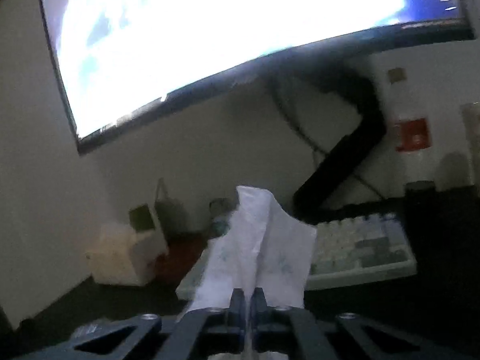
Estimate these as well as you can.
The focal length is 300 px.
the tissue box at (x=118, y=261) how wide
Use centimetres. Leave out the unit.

8.2

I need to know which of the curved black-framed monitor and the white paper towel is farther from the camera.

curved black-framed monitor

